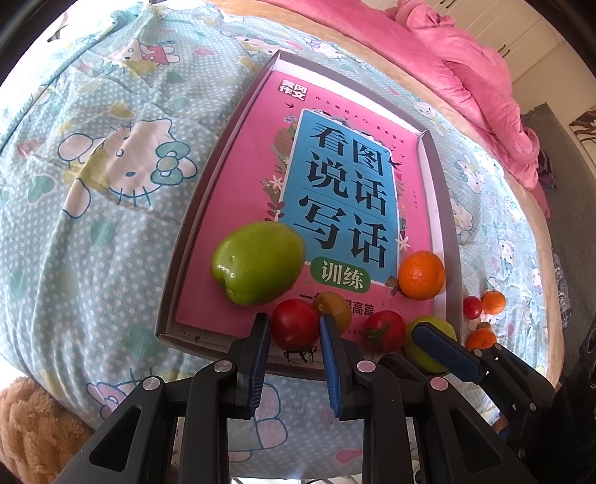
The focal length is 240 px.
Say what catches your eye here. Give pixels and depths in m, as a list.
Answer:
- red tomato (292,333): 0.117 m
- big green fruit (260,260): 0.114 m
- orange (421,274): 0.165 m

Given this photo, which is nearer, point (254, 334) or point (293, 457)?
point (254, 334)

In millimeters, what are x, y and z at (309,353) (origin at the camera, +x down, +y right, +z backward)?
(70, 8, -140)

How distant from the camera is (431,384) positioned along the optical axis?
2.40 inches

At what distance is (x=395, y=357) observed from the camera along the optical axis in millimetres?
108

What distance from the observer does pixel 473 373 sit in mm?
103

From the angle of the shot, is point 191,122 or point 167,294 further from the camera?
point 191,122

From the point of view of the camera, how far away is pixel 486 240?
1.028 feet

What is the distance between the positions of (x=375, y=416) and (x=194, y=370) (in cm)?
10.9

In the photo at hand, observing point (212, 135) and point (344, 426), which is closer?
point (344, 426)

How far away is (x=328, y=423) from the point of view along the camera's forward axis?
0.132 m

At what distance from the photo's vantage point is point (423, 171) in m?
0.266

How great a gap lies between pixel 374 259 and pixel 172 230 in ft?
0.495

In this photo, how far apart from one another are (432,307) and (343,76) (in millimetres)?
277

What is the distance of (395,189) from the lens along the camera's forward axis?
0.760 ft

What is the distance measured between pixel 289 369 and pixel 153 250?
105 mm

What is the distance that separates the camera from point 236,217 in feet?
0.508

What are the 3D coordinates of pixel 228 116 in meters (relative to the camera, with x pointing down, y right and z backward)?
(-0.109, -0.059, -0.180)
